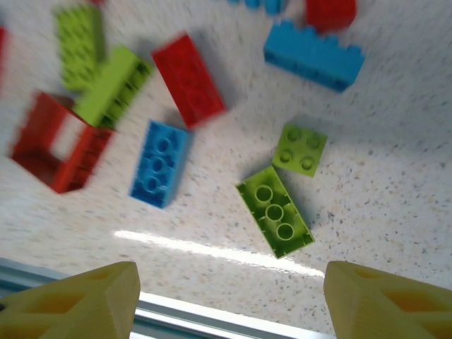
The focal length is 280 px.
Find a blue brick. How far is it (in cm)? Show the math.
Location: (314, 58)
Opposite edges: (268, 36), (358, 73)
Apparent span = sqrt((358 - 268)**2 + (73 - 36)**2) = 97 px
Physical span ~ 6.2 cm
Distance from the camera = focal length * physical span / apparent span = 280 * 6.2 / 97 = 17.9 cm
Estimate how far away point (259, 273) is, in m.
0.233
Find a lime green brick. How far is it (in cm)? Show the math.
Location: (300, 147)
Opposite edges: (278, 143), (320, 157)
Apparent span = sqrt((320 - 278)**2 + (157 - 143)**2) = 44 px
Physical span ~ 3.1 cm
Distance from the camera = focal length * physical span / apparent span = 280 * 3.1 / 44 = 19.7 cm
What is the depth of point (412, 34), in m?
0.195
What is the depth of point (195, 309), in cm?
24.8
